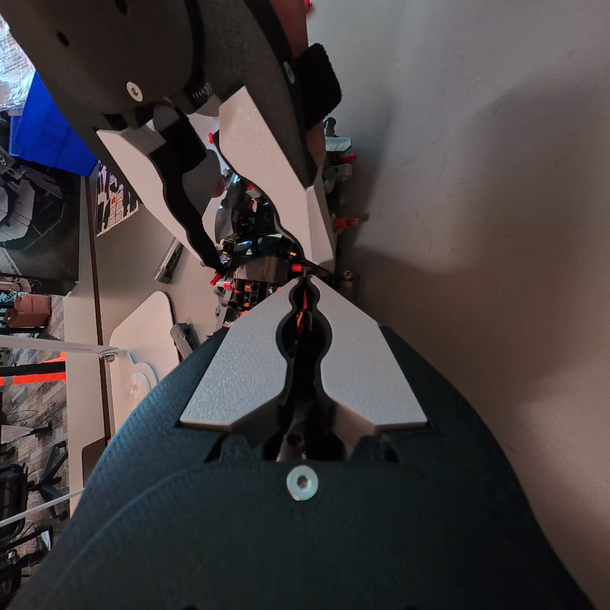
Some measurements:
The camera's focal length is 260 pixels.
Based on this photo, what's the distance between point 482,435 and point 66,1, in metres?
It's about 0.167 metres.
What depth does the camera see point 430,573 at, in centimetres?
Depth: 3.9 centimetres.
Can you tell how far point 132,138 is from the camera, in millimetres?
It's about 117 millimetres away.
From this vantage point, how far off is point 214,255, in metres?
Its depth is about 0.183 metres.
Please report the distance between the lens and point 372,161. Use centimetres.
17.3 centimetres or so.
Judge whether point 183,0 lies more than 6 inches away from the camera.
Nope
